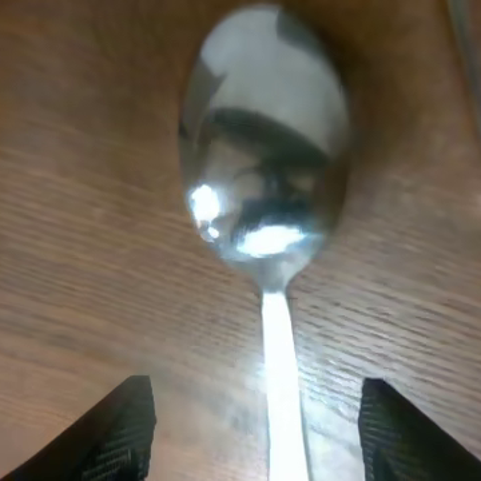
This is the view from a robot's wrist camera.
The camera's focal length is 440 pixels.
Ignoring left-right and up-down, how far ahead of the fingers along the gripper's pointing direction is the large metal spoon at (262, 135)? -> About 1.4 inches, forward only.
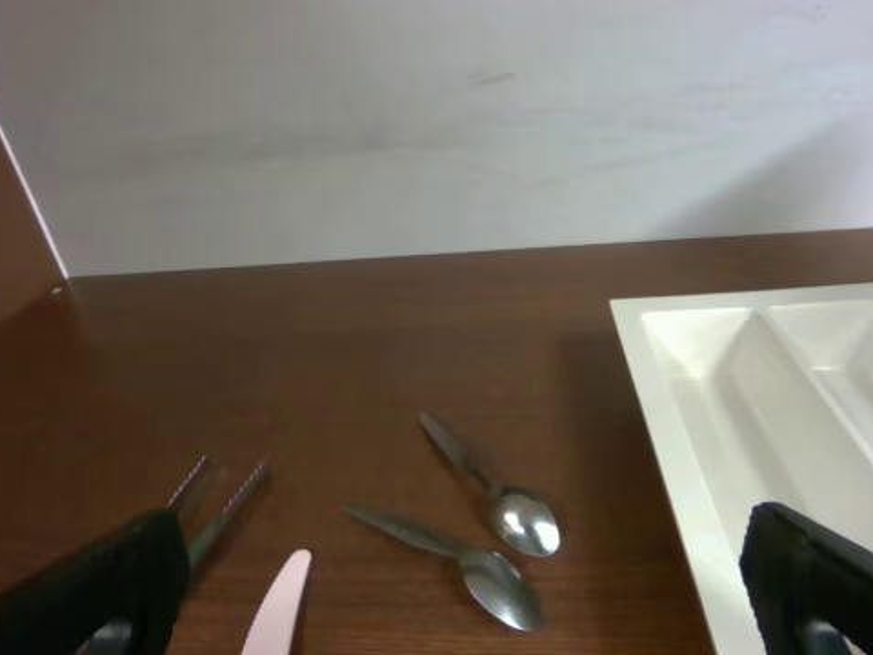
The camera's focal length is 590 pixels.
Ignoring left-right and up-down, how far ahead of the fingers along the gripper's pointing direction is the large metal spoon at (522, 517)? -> About 6.1 inches, forward only.
